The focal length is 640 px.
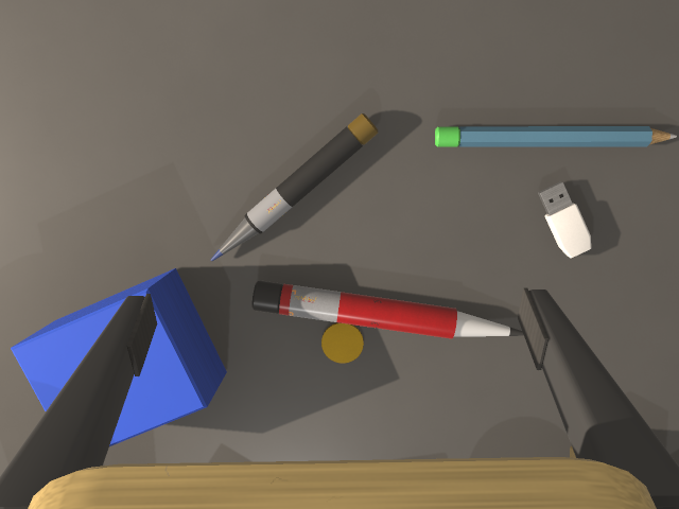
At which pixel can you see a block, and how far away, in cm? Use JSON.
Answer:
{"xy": [166, 372], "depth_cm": 28.9}

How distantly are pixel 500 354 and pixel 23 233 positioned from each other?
9.89 inches

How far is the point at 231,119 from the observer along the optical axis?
31.2cm

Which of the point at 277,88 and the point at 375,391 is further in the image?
the point at 375,391

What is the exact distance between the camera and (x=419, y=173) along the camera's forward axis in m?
0.314

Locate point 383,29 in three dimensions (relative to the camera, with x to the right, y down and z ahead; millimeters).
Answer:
(21, -106, 302)

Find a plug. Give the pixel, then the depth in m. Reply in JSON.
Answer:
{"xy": [564, 221], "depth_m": 0.308}

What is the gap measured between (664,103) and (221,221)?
0.221 m

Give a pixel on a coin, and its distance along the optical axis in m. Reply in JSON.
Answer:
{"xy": [342, 343], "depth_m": 0.329}

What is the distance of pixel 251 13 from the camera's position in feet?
0.991

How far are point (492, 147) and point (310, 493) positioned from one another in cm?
24.3

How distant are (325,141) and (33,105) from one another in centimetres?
14.4

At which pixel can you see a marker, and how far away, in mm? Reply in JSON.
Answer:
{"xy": [301, 181], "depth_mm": 304}

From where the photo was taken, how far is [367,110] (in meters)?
0.309

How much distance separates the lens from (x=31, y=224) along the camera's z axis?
0.325 meters

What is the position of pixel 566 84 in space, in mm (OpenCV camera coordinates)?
(107, -81, 304)

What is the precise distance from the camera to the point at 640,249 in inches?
12.48

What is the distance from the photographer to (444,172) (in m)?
0.313

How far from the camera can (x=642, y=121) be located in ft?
1.002

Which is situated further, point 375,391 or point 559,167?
point 375,391

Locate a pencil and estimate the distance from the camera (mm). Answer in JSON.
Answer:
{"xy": [547, 136], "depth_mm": 300}
